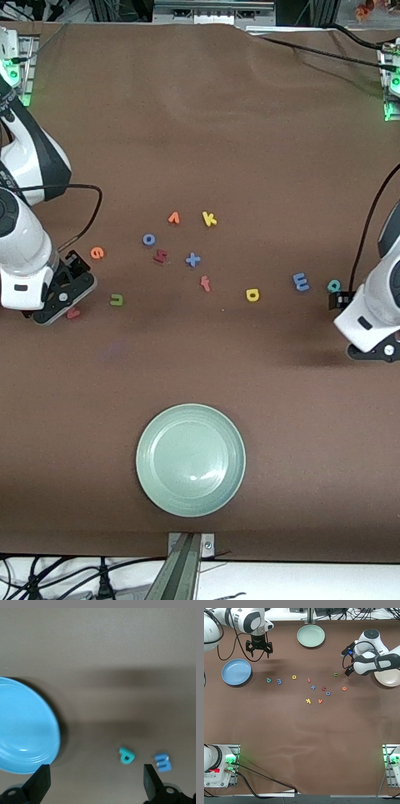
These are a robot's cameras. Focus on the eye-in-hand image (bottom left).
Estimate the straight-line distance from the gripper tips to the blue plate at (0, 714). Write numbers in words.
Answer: two hundred forty-six millimetres
